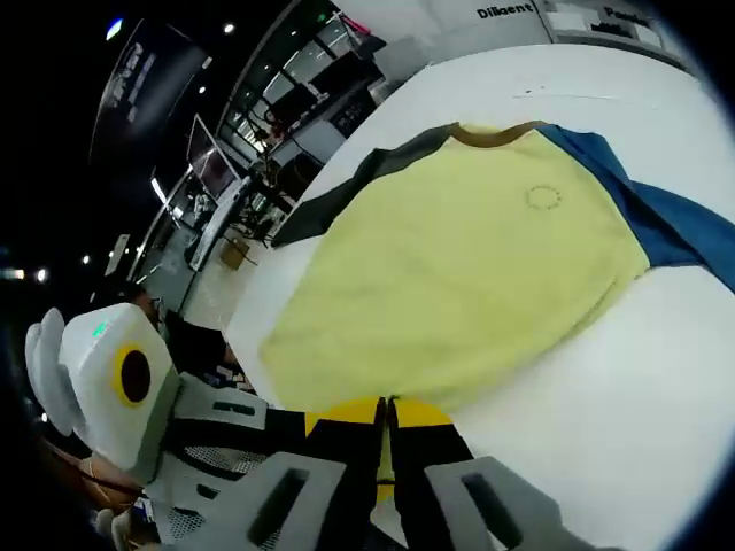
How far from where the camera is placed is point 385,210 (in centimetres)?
28.6

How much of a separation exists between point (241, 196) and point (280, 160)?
2291mm

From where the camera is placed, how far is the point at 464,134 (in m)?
0.253

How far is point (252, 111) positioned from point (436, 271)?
584.2 centimetres

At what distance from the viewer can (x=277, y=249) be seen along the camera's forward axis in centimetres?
45.4

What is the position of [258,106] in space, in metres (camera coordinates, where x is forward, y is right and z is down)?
(3.461, -2.537, -3.759)

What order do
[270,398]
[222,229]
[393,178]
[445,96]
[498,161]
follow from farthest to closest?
[222,229] → [445,96] → [393,178] → [270,398] → [498,161]

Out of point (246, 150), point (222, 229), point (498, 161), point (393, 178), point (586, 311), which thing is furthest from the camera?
point (246, 150)

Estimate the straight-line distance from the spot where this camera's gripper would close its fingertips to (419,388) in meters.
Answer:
0.039

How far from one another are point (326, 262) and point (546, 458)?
308 millimetres

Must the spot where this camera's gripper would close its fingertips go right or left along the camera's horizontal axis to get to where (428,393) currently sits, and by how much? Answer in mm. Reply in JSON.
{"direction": "right", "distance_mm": 21}

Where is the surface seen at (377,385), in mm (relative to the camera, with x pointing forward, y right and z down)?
(181, -3, 77)

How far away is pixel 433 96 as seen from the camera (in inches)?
16.90

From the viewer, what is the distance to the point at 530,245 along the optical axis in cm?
15.6

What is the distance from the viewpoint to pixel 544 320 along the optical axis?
0.128 m

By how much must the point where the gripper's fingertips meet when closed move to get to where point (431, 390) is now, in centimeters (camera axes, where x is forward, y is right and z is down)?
(2.6, 2.3, 1.6)

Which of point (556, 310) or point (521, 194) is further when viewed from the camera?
point (521, 194)

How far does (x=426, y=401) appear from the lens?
0.152 m

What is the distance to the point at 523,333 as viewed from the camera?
13.4 centimetres

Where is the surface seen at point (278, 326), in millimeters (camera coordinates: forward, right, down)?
(311, -143, 54)

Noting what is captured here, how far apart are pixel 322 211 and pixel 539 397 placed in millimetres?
386

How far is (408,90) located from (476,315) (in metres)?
0.781

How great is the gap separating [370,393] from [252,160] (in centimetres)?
633.0

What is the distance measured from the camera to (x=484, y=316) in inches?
6.15

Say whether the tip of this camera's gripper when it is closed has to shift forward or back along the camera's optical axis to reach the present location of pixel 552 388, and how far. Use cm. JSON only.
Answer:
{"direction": "back", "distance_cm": 1.8}

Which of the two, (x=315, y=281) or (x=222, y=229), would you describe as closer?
(x=315, y=281)

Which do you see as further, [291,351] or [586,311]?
[291,351]
